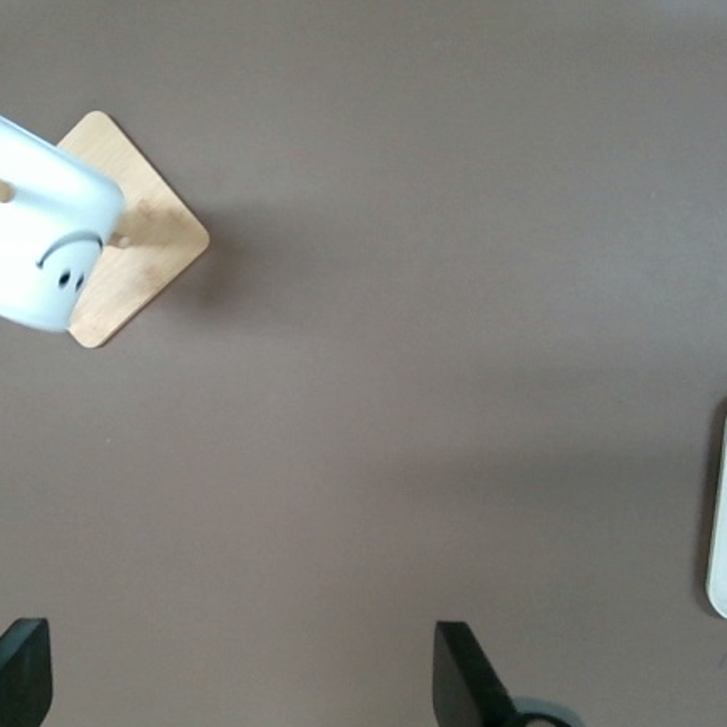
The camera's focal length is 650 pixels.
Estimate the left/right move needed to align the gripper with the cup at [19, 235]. left by 121 millimeters
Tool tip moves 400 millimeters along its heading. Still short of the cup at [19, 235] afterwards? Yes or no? no
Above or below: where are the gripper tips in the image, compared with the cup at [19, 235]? below
